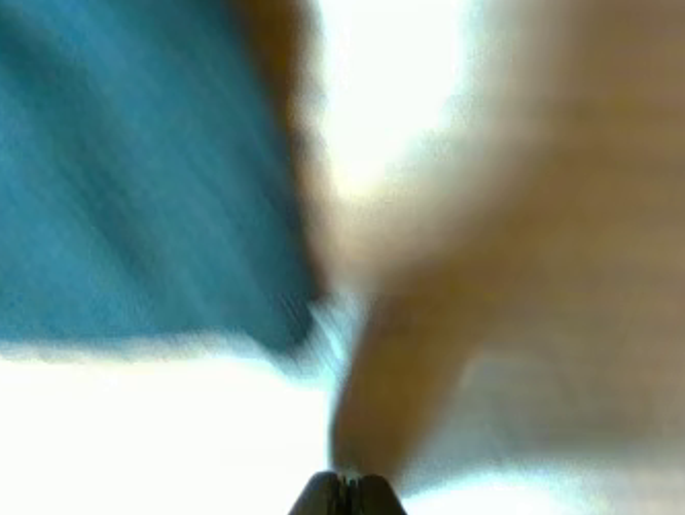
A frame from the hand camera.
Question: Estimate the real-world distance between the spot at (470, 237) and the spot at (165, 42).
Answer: About 4 cm.

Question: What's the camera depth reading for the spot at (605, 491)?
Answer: About 9 cm.

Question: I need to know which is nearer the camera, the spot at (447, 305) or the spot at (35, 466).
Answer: The spot at (447, 305).

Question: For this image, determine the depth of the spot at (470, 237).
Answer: About 8 cm.

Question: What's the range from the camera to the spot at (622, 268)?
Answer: About 8 cm.

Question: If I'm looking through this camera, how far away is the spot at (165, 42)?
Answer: About 8 cm.

